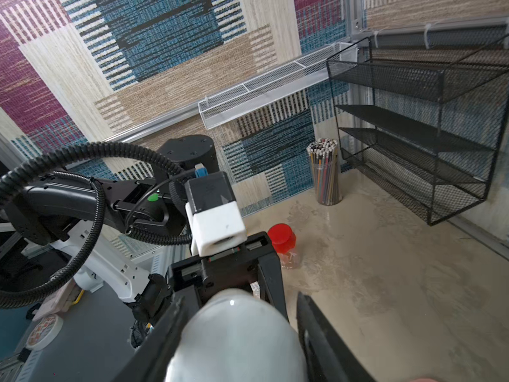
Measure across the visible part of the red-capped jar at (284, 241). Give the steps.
Real size ≈ 11.8 cm
Opposite edges: (277, 224), (295, 267)
Size in the image = √((295 − 277)² + (267 − 224)²) = 47 px
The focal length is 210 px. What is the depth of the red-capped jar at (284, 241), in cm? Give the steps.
Depth = focal length × real size / size in the image = 210 × 11.8 / 47 = 52.7 cm
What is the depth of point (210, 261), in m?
0.199
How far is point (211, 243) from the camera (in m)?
0.135
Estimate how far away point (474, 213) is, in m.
0.500
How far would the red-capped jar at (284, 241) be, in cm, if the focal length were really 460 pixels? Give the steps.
Depth = focal length × real size / size in the image = 460 × 11.8 / 47 = 115.5 cm
